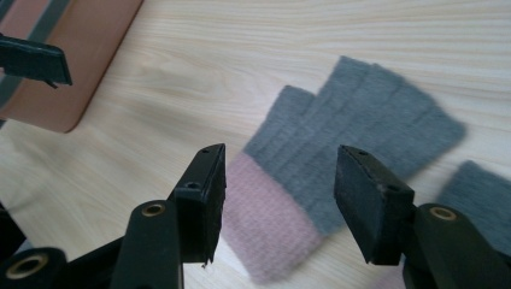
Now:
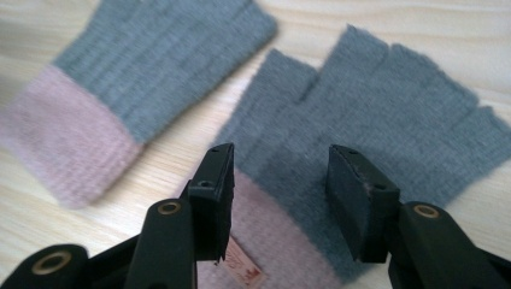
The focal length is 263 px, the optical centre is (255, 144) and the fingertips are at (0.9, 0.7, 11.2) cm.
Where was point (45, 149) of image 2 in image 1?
[242, 229]
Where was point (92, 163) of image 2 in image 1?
[281, 248]
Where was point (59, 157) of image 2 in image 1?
[254, 238]
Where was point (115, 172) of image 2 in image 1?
[298, 259]
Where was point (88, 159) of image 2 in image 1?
[278, 245]
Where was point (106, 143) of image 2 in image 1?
[294, 232]
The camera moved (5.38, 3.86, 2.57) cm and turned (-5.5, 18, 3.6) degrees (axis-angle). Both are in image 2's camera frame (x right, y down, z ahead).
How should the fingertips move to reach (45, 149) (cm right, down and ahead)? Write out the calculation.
Match in image 1: (242, 229)
Lens distortion: small
Without the rotation = (242, 229) rotated by (5.5, -18, -3.6) degrees = (161, 210)
Parallax in x = 161 − 45 = 116 px
Pixels from centre = 161 − 255 = -94 px
Depth = (focal length × move right − pixels from centre × move ahead) / parallax = (263 × 5.38 − (-94) × 2.57) / 116 = (1414.94 − (-241.58)) / 116 = 1656.52 / 116 = 14.3 cm
Right of the camera ≈ -11.6 cm
Down from the camera ≈ 0.3 cm
From the fingertips = (right, down, depth) − fingertips = (-11.6, 0.3, 14.3) − (0.9, 0.7, 11.2) = (-12.5, -0.4, 3.1) cm
Is that point where the fingertips would close? no
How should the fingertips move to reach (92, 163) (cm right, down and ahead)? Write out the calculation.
Match in image 1: (281, 248)
Lens distortion: small
Without the rotation = (281, 248) rotated by (5.5, -18, -3.6) degrees = (204, 222)
Parallax in x = 204 − 92 = 112 px
Pixels from centre = 204 − 255 = -51 px
Depth = (focal length × move right − pixels from centre × move ahead) / parallax = (263 × 5.38 − (-51) × 2.57) / 112 = (1414.94 − (-131.07)) / 112 = 1546.01 / 112 = 13.8 cm
Right of the camera = (x − centre x) × depth / focal length = (92 − 255) × 13.8 / 263 = -8.6 cm
Down from the camera = (y − centre y) × depth / focal length = (163 − 144) × 13.8 / 263 = 1.0 cm
From the fingertips = (right, down, depth) − fingertips = (-8.6, 1.0, 13.8) − (0.9, 0.7, 11.2) = (-9.5, 0.3, 2.6) cm
Is that point where the fingertips would close? no
